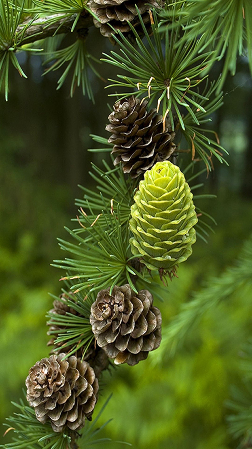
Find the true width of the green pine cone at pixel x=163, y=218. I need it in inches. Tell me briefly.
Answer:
Best guess: 0.8 in.
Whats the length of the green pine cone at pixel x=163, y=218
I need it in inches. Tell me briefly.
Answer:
About 1.3 in, I think.
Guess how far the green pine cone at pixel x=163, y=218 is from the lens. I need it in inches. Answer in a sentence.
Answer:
The depth is 6.5 in.
